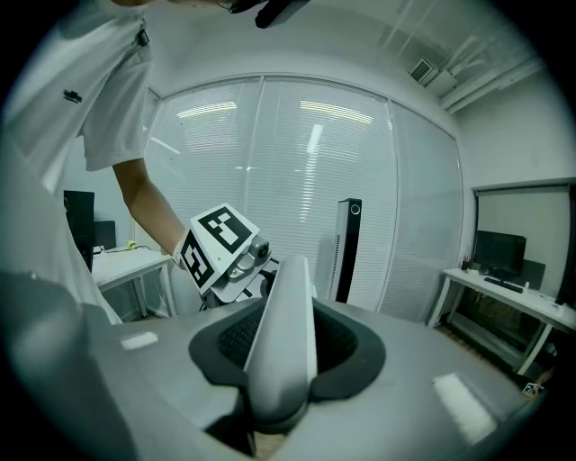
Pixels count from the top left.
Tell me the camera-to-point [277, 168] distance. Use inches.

about 34.9 in

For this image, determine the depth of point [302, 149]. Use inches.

about 34.4 in

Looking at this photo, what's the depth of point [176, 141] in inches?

about 33.4 in

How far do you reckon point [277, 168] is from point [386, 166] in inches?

about 33.7 in

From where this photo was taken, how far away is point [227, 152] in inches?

about 34.2 in

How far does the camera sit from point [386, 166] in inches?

about 34.5 in

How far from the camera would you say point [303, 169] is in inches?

about 35.0 in

